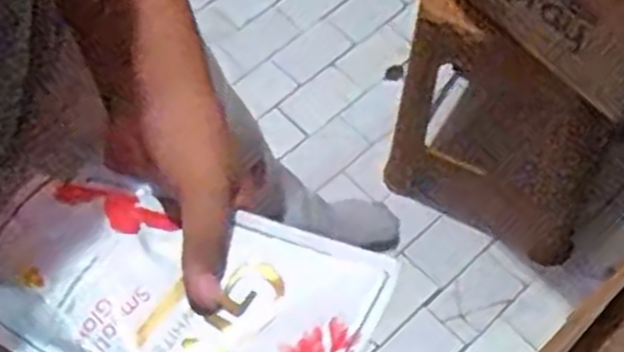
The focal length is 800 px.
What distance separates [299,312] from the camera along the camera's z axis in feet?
1.324

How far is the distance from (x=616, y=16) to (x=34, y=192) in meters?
0.652

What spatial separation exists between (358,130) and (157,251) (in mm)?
1103

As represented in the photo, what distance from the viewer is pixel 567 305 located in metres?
1.341

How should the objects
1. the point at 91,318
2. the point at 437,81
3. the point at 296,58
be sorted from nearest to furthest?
the point at 91,318 → the point at 437,81 → the point at 296,58

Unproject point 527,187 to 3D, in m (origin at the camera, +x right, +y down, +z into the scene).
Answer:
(0.386, 0.020, 1.400)

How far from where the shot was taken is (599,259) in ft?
4.372

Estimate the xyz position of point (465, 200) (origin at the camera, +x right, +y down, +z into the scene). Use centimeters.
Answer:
(28.1, 4.5, 143.9)

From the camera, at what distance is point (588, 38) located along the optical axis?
0.904 metres

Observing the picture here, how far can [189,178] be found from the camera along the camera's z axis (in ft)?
1.435

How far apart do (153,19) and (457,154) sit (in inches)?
40.74

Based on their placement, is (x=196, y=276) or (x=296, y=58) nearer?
(x=196, y=276)

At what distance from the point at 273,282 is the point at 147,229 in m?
0.074

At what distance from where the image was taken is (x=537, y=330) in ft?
4.263

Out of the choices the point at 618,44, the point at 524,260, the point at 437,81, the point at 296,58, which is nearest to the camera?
the point at 618,44

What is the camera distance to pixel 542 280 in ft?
4.453

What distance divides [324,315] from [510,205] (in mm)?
1068

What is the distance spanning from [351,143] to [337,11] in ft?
1.052

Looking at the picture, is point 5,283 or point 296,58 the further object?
point 296,58

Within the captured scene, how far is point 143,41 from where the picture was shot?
465 millimetres

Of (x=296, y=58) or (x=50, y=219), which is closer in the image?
(x=50, y=219)

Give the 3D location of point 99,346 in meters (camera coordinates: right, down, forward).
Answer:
(-0.102, 0.082, 0.395)

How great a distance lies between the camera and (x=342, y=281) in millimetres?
412
